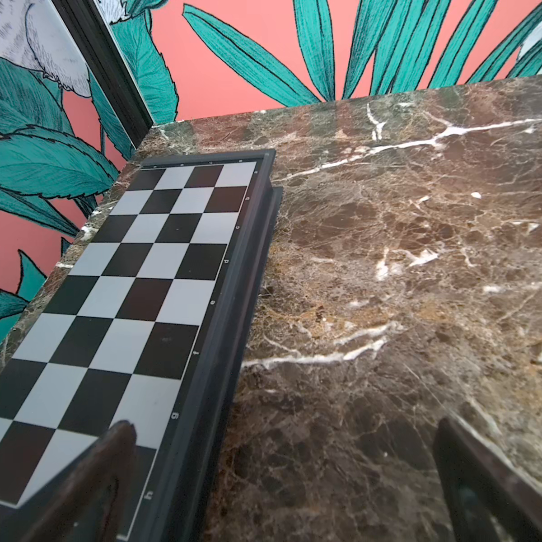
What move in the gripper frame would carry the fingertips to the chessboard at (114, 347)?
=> 0.089 meters to the left / 0.025 meters down / 0.068 meters forward
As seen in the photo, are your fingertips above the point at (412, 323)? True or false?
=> False
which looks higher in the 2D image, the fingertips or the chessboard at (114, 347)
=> The chessboard at (114, 347)
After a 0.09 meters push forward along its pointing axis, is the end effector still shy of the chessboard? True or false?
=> False
